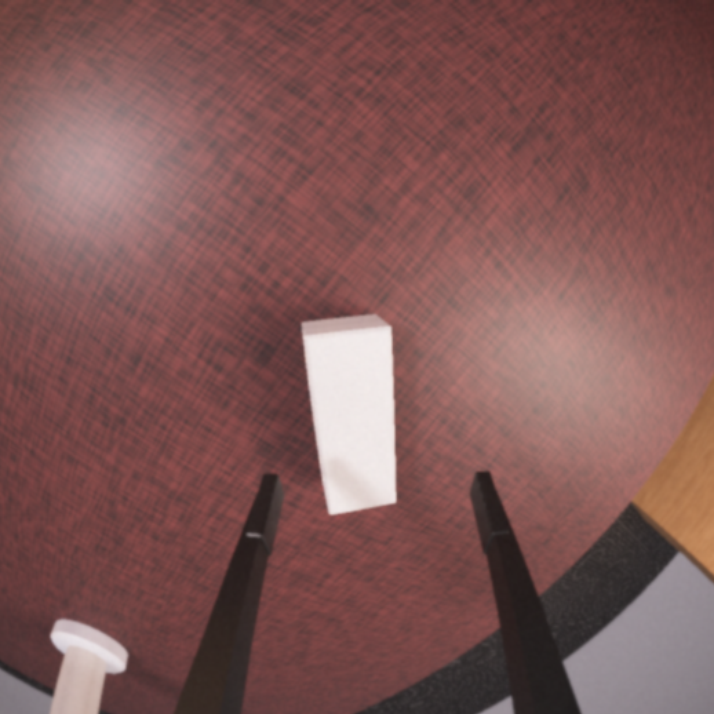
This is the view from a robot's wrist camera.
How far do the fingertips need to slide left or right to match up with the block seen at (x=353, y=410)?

Roughly 1.0 cm left.

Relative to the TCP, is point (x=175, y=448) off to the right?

Nope.

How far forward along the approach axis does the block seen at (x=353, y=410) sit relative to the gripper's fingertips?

Roughly 4.1 cm ahead of the tips.

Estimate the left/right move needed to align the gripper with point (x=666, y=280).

Best guess: 24.4 cm right.

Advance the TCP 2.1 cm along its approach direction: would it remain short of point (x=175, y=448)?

Yep.

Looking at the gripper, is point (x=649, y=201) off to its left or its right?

Right, as far as I can tell.

